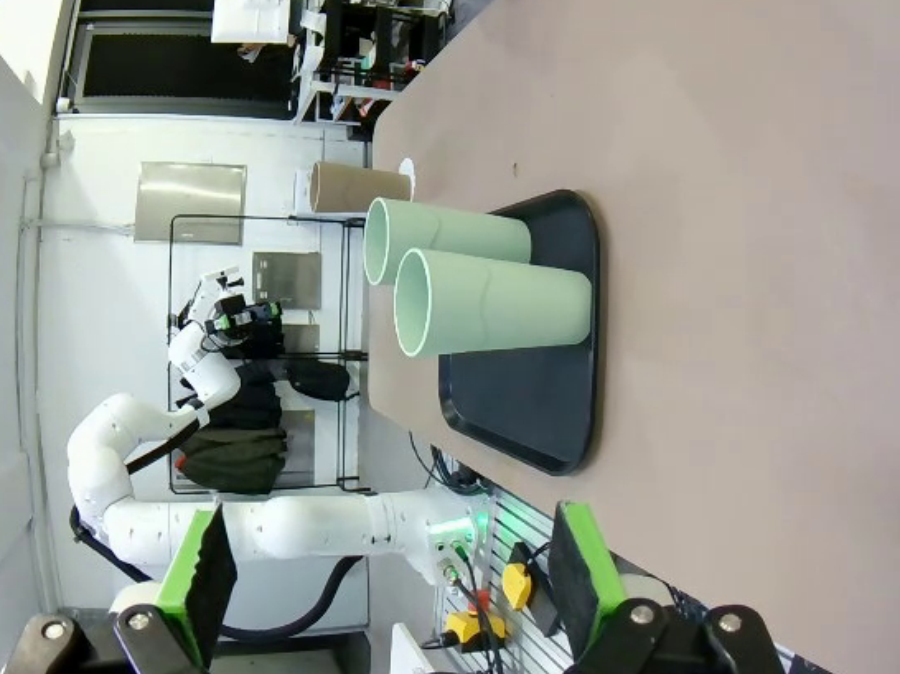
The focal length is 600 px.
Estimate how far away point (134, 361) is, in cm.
405.0
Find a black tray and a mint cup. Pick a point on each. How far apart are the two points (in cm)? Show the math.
Black tray: pixel (525, 401), depth ≈ 61.3 cm
Mint cup: pixel (459, 302), depth ≈ 44.4 cm
Offset across the image ≈ 12.8 cm
Depth offset = 61.3 - 44.4 = 16.9 cm
Straight-line distance = sqrt(offset across the image^2 + depth offset^2) = sqrt(12.8^2 + 16.9^2) = 21.2 cm
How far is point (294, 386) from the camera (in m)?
4.151
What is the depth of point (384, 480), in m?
3.971
